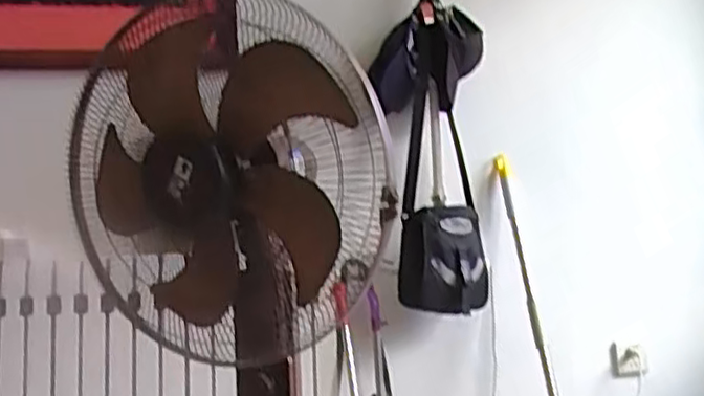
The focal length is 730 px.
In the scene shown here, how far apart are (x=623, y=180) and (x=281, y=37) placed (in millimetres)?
1297

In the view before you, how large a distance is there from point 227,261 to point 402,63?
78.4cm

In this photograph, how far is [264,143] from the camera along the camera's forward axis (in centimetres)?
90.1

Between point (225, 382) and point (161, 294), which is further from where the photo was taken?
point (225, 382)

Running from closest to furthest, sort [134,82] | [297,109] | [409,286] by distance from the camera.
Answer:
1. [297,109]
2. [134,82]
3. [409,286]

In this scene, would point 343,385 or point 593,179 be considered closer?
point 343,385

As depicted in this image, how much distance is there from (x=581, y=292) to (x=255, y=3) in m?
1.284

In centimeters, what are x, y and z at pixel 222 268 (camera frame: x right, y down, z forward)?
(-18.3, 10.0, 102.6)

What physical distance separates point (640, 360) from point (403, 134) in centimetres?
83.9

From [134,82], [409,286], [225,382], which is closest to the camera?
[134,82]

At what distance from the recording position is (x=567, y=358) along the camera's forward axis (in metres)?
1.799

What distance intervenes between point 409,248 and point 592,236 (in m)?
0.556

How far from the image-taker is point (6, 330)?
1.670 metres

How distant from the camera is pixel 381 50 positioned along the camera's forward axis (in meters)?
1.667

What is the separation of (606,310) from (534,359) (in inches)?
9.26

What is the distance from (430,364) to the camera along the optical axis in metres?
1.732

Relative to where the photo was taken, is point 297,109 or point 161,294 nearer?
point 297,109

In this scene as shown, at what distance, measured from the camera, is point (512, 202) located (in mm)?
1778

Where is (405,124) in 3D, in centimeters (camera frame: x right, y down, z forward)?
(12.3, -16.8, 165.8)

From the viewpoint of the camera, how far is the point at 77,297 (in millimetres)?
1636

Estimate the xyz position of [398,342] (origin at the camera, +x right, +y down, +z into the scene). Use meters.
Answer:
(0.110, 0.339, 1.709)

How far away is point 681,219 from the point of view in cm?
189.9

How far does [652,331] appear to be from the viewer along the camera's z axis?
6.010 feet
